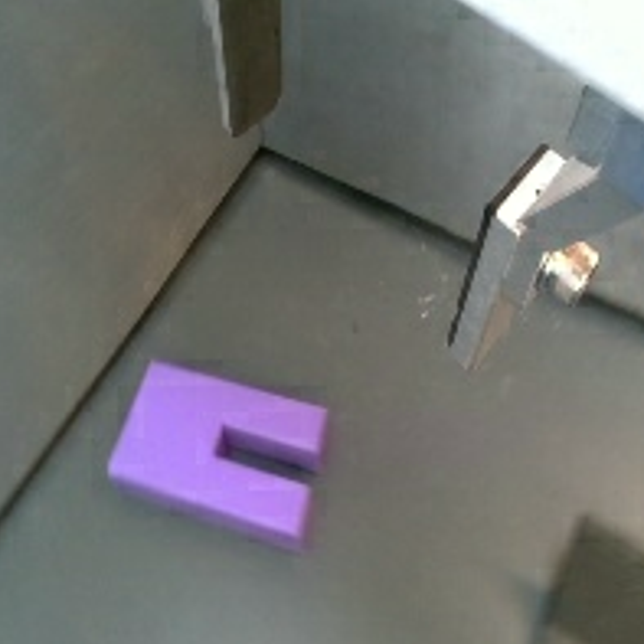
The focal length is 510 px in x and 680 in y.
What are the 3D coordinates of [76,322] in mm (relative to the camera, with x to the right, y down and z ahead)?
(-139, 0, 288)

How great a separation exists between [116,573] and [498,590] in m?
0.18

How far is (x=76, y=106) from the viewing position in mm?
294

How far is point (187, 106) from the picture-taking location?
1.115 ft

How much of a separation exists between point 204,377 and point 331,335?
0.08m

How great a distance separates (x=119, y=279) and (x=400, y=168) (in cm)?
18.6

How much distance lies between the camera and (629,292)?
0.963ft

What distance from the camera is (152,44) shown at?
326 millimetres

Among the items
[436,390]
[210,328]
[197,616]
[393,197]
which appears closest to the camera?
[197,616]

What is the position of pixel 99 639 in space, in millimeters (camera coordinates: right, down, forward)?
(-103, 110, 236)

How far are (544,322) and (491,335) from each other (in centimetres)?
19.4

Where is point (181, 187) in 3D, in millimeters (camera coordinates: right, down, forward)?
(-92, -66, 334)

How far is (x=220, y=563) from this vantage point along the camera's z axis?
24.9 centimetres

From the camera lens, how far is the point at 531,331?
0.30 meters

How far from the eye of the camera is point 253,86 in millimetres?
173

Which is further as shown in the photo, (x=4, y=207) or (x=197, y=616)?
(x=4, y=207)

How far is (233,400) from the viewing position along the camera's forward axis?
26.7 centimetres

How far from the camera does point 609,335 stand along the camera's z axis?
0.980ft

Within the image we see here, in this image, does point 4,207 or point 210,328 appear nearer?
point 4,207

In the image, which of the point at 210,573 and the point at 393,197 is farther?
the point at 393,197

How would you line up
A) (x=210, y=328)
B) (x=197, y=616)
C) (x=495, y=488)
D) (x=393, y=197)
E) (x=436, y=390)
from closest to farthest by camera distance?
(x=197, y=616)
(x=495, y=488)
(x=436, y=390)
(x=210, y=328)
(x=393, y=197)

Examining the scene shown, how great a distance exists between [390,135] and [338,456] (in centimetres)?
16.6

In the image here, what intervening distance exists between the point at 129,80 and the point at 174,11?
53 mm
